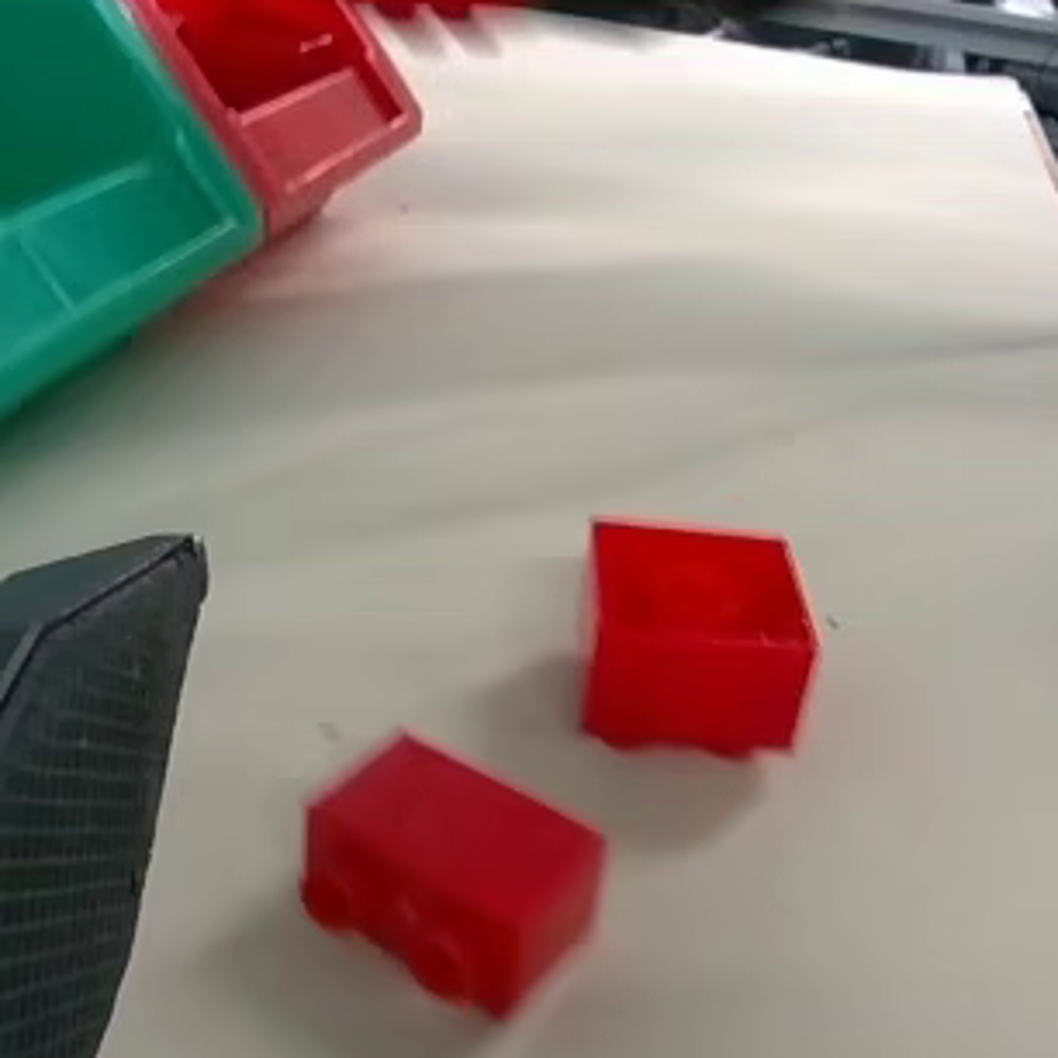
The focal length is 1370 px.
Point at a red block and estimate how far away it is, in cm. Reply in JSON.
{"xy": [447, 866], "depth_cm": 15.6}
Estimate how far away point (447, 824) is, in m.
0.162
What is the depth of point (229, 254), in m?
0.298
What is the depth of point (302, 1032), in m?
0.151
